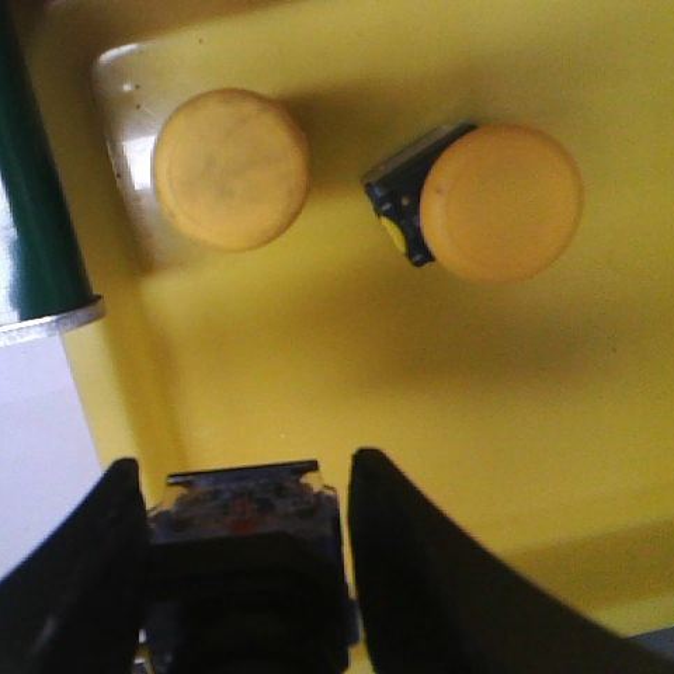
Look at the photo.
- The yellow button near (503, 193) width, in cm?
- 3.8 centimetres
- Compare the yellow tray near (531, 400) with the yellow button near (503, 193): which one is closer to the camera?
- the yellow button
- Checking: how far is the yellow button near (503, 193) from the yellow tray near (531, 400), in cm?
- 12.2 centimetres
